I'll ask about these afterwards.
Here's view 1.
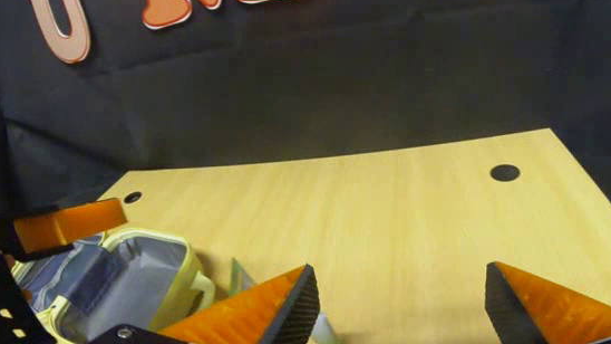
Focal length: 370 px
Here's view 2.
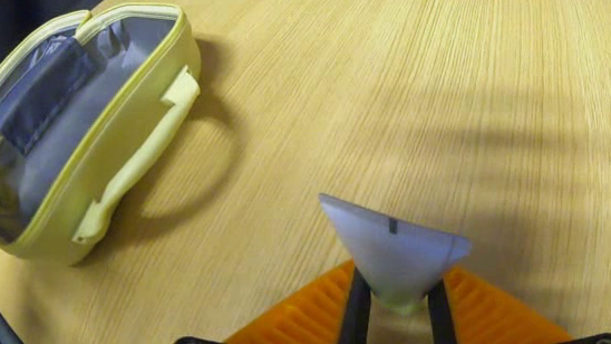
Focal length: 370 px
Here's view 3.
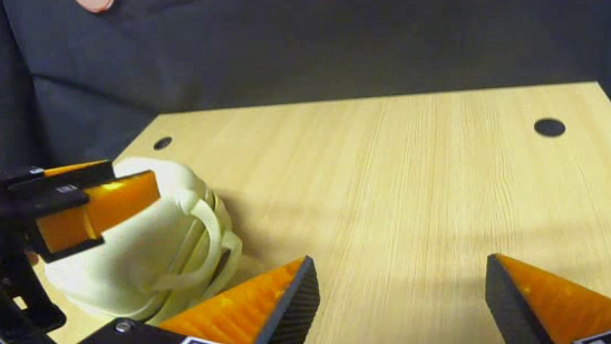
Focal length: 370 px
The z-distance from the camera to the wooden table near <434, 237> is 0.435 m.
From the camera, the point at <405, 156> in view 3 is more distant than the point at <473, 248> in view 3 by 0.164 m.
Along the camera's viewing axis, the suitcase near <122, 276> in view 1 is 0.570 m out.
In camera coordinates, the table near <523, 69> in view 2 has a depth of 0.245 m.
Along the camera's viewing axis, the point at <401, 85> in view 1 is 0.622 m out.
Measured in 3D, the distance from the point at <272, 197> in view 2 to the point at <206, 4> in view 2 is 0.362 m.
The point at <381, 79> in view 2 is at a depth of 0.283 m.
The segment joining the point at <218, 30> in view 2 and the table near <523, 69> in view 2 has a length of 0.341 m.
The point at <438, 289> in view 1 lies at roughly 0.416 m from the camera.
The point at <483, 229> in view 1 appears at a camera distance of 0.472 m.
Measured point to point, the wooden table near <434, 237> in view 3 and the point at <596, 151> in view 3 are 0.297 m apart.
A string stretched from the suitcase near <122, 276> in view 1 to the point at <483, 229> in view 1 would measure 0.611 m.
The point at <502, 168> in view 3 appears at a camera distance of 0.471 m.
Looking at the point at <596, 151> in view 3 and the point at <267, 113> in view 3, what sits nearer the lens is the point at <596, 151> in view 3.
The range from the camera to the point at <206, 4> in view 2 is 0.451 m.
